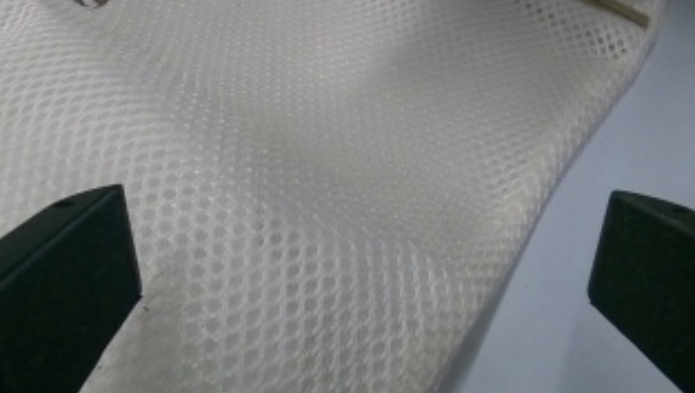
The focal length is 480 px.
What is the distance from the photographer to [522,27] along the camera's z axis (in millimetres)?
202

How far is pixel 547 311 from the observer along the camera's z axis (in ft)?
0.463

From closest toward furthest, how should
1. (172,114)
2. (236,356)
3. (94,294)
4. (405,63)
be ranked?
(94,294) → (236,356) → (172,114) → (405,63)

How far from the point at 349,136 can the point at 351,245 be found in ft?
0.175

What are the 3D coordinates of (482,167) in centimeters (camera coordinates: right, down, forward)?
(4.6, -1.0, 16.5)

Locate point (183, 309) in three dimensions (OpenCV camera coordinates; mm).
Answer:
(-39, 27, 113)

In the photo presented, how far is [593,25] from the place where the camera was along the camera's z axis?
0.200 m

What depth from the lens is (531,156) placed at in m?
0.167

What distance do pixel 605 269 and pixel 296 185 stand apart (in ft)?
0.261

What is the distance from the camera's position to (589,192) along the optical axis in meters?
0.166

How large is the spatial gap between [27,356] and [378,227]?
90 mm

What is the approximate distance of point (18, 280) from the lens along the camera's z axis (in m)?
0.061

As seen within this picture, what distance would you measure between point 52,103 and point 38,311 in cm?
10.4

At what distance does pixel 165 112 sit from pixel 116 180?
28mm

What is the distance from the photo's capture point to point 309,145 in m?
0.160

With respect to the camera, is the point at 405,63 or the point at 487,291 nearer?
the point at 487,291

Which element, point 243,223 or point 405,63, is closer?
point 243,223

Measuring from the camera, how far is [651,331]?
0.275 feet

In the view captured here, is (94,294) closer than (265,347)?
Yes

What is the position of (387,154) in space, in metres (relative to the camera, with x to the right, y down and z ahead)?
(0.013, -0.014, 0.166)

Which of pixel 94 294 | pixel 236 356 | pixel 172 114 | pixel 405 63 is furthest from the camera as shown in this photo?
pixel 405 63

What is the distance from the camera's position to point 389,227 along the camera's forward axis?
0.446ft

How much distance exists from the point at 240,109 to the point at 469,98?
84 mm
